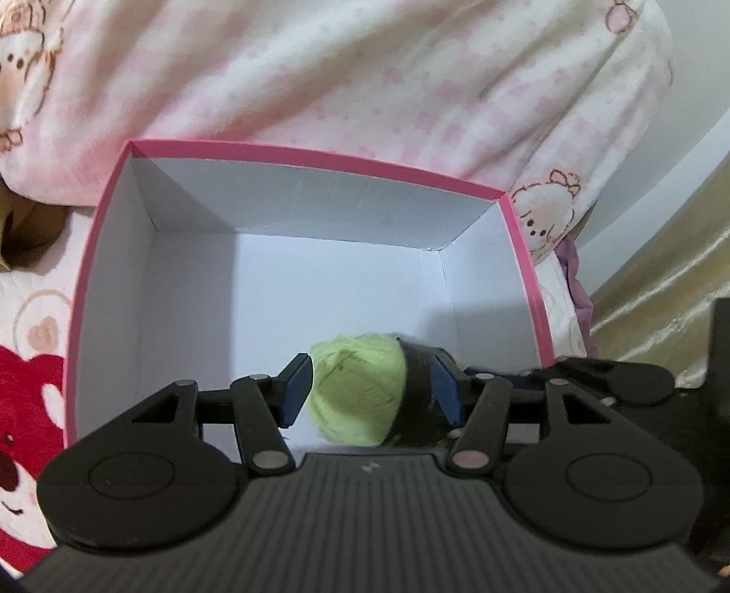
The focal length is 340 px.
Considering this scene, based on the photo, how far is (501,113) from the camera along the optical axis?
0.228 meters

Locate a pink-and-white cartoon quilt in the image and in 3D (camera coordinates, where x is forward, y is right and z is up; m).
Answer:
(365, 69), at (0.195, -0.001, 0.141)

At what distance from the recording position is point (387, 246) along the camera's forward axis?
0.326 metres

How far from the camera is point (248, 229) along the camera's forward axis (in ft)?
0.898

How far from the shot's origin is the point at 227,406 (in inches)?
3.50

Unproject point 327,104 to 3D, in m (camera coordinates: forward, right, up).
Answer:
(0.213, -0.028, 0.123)

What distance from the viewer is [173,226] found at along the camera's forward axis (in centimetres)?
25.2

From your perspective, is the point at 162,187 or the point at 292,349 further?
the point at 292,349

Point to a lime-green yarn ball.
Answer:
(356, 388)

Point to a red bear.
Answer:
[27, 388]

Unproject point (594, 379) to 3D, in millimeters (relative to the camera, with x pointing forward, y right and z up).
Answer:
(159, 131, -57)

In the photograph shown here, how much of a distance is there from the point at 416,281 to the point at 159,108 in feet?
0.867

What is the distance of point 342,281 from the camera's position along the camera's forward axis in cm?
29.8

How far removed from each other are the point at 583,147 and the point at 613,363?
20.9 centimetres

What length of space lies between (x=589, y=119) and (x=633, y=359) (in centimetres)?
57.6

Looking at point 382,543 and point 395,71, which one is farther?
point 395,71

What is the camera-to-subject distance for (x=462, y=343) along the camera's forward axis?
12.03 inches

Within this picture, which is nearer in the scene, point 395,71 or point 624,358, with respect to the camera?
point 395,71

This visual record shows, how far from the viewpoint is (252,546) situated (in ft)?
0.124
